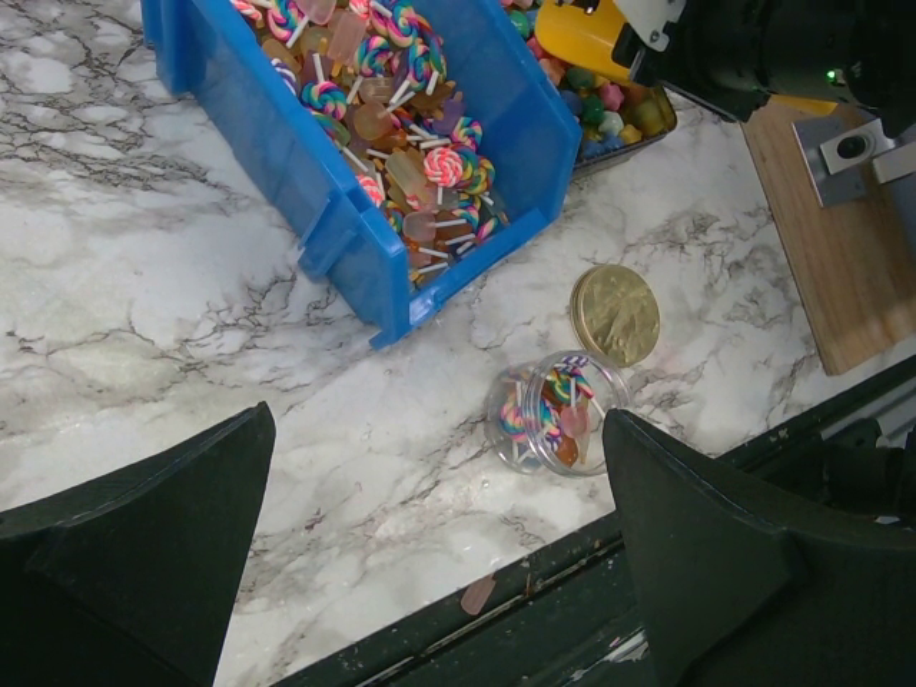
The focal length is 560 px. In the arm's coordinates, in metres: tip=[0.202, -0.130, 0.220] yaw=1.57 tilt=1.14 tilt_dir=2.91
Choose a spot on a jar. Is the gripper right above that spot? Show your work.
Jar: at (548, 404)
Where the gripper would land: (295, 450)
Offset right in the picture ≈ 0.149 m
Offset up in the picture ≈ 0.030 m
Picture right, in the arm's axes = (cos(yaw), sin(yaw)) = (cos(1.57), sin(1.57)) = (0.001, 1.000)
Picture up, in the arm's axes = (-sin(yaw), cos(yaw)) = (-1.000, 0.001)
Move = offset right * picture right + offset up * picture up = 0.149 * (0.001, 1.000) + 0.030 * (-1.000, 0.001) = (-0.030, 0.149) m
New position = tip + move = (0.202, -0.130) + (-0.030, 0.149) = (0.172, 0.019) m
Distance to move = sqrt((-0.030)^2 + 0.149^2) = 0.152 m
Lined up (within 0.02 m)? 0.152 >= 0.02, so no
